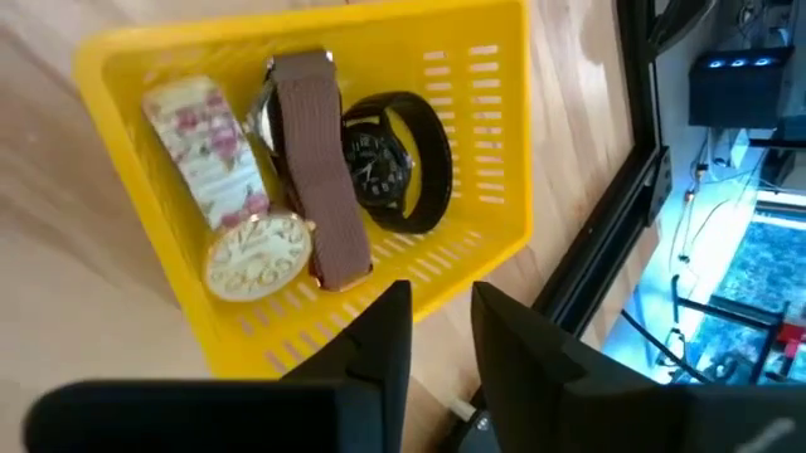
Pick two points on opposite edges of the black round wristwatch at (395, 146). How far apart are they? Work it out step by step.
Physical size: about 6.8 cm
Edge pixels: (380, 95), (421, 233)
Size in the image = sqrt((421 - 380)^2 + (233 - 95)^2) = 144 px
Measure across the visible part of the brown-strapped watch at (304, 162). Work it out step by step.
Physical size: about 8.9 cm
Edge pixels: (284, 56), (329, 289)
Size in the image = sqrt((329 - 284)^2 + (289 - 56)^2) = 237 px
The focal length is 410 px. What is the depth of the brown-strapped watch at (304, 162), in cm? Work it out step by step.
Depth = focal length * physical size / size in the image = 410 * 8.9 / 237 = 15.4 cm
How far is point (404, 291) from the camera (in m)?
0.098
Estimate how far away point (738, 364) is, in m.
3.561
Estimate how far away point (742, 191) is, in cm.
415.6
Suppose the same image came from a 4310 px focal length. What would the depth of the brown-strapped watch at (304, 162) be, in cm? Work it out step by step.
Depth = focal length * physical size / size in the image = 4310 * 8.9 / 237 = 161.9 cm
